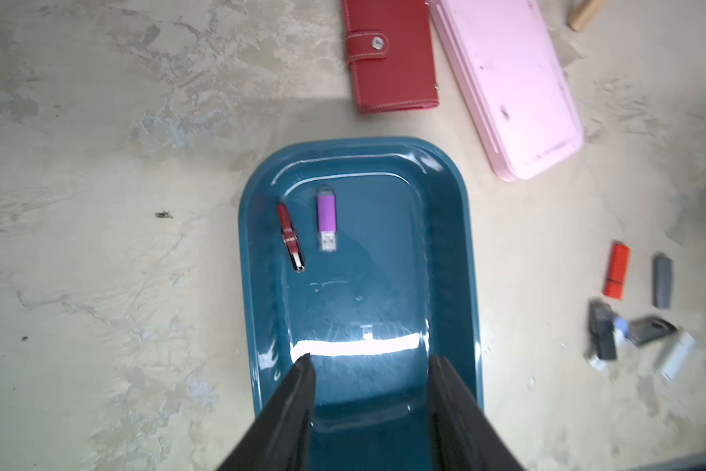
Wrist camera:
The sideways correction needed to align the end effector with the pale pink case at (502, 65) is 0.109 m right.
The sideways correction needed to align the end effector with the purple flash drive at (326, 212) is 0.043 m left.
The sideways correction needed to align the end effector with the dark red flash drive at (289, 236) is 0.071 m left.
The sideways correction needed to align the end effector with the red wallet at (391, 44) is 0.013 m right.
Aligning the fingers with the pale pink case at (502, 65), as seen in the wrist camera, takes a vertical move of 0.083 m up.
To face the red wallet at (391, 44) head-on, the arm should shift in its camera frame up.
The camera's distance to the dark red flash drive at (289, 236) comes out to 0.233 m.
